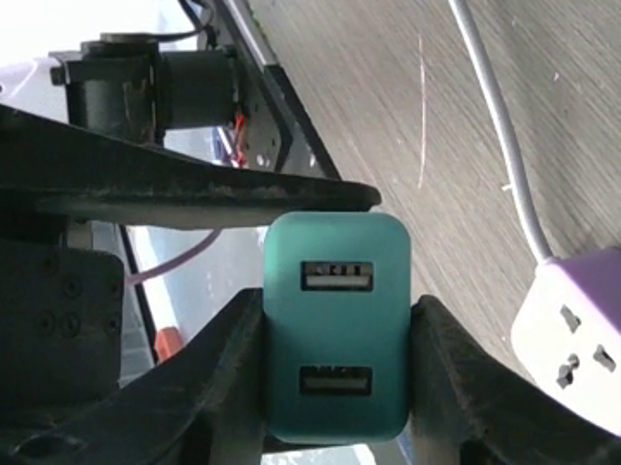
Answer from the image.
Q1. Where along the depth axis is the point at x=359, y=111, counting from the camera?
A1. Its depth is about 0.443 m.

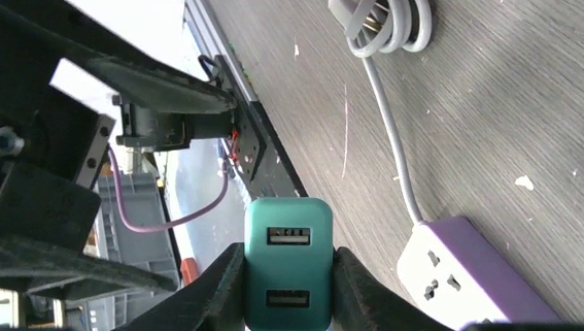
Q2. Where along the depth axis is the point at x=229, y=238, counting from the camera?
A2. Its depth is about 0.697 m.

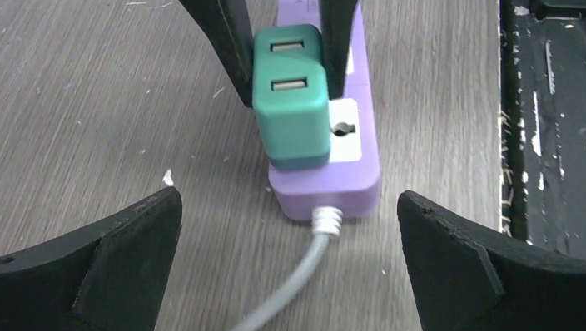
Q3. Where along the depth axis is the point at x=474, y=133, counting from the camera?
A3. Its depth is about 0.207 m.

